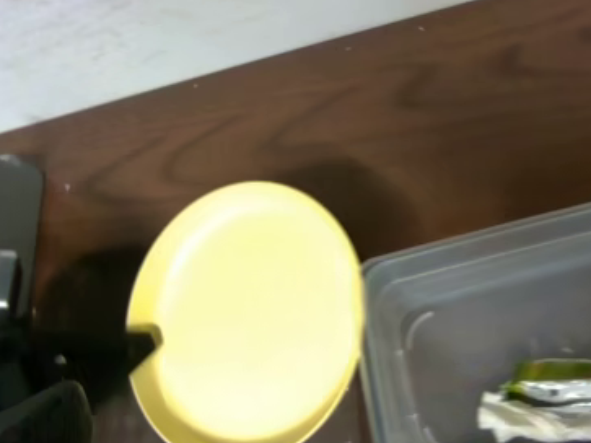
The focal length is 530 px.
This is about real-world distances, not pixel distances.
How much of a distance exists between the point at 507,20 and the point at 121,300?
43.3cm

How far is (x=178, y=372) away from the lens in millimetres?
385

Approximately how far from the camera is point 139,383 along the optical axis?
374 mm

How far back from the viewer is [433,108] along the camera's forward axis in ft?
1.507

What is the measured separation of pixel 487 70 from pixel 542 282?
7.85 inches

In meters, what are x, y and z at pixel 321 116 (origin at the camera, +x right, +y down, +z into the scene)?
(0.026, -0.098, 0.496)

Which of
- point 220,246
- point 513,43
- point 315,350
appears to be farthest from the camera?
point 513,43

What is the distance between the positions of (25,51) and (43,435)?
531 mm

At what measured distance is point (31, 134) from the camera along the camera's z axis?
0.621 metres

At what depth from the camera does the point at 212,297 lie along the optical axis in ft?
1.291

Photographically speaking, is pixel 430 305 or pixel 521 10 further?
pixel 521 10

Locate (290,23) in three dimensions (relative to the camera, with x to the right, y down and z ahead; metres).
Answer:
(-0.003, -0.189, 0.513)

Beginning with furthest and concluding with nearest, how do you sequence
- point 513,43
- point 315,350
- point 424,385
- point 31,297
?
point 31,297 > point 513,43 > point 424,385 > point 315,350

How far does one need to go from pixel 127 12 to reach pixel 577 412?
1.582 feet

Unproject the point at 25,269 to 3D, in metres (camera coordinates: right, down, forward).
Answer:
(-0.260, 0.047, 0.535)

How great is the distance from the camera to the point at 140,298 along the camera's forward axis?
0.400m

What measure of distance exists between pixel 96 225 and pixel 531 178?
0.403m

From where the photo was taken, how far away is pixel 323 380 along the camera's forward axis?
322 mm

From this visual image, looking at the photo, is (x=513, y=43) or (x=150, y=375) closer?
(x=150, y=375)

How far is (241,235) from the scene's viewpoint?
39.1 centimetres

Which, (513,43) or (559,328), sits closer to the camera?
(559,328)

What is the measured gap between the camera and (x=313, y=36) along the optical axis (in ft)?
1.733

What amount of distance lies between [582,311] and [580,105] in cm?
17.4
